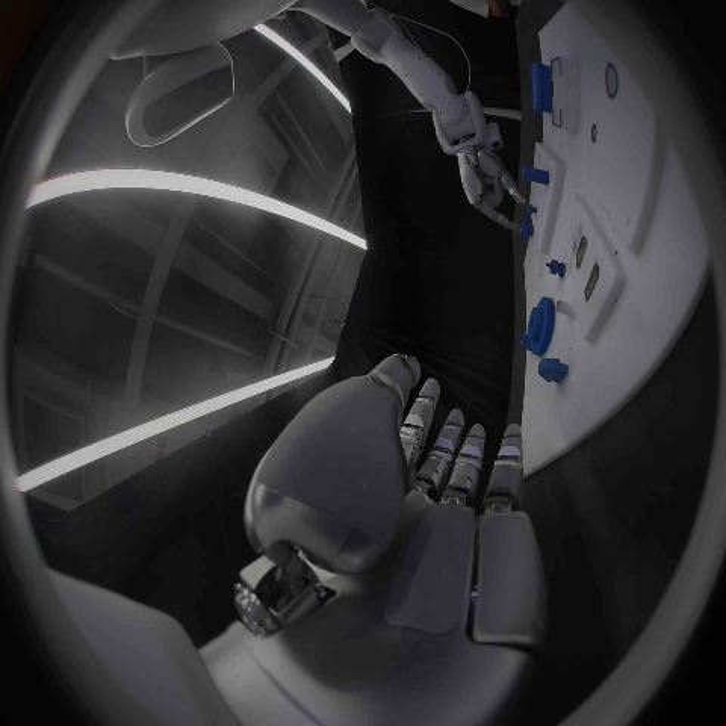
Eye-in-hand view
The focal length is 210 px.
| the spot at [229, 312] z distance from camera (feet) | 6.2 |
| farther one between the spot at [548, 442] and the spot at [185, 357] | spot at [185, 357] |
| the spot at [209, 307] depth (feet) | 5.5 |
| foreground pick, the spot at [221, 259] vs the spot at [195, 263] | spot at [195, 263] |
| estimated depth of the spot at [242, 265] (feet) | 6.2 |
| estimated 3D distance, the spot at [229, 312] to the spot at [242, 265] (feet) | 1.4 |
